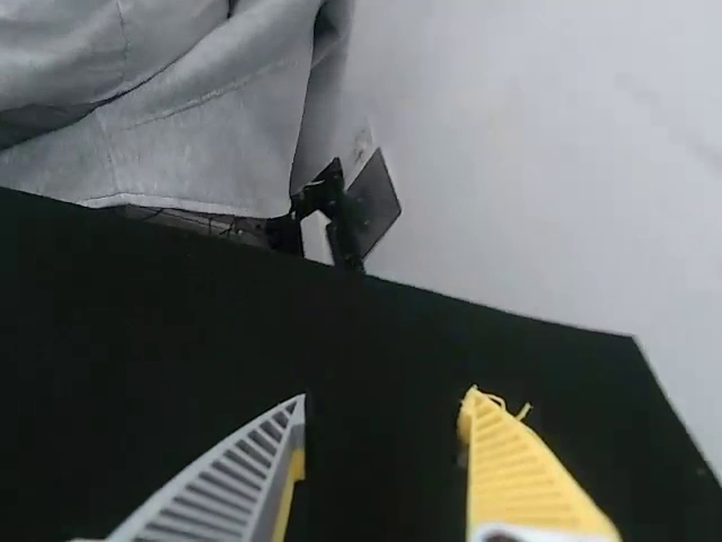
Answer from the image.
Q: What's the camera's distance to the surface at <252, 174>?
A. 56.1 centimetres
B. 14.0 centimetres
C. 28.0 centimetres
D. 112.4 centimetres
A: A
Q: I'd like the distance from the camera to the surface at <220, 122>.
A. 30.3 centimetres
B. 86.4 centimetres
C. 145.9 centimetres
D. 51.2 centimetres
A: D
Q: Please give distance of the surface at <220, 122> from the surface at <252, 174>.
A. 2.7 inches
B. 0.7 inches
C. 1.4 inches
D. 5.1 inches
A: A
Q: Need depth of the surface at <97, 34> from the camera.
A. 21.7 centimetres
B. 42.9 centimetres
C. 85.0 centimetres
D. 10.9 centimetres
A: B
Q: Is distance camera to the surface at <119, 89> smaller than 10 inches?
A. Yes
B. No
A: B
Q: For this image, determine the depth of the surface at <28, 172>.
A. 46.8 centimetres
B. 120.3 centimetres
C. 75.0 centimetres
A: A
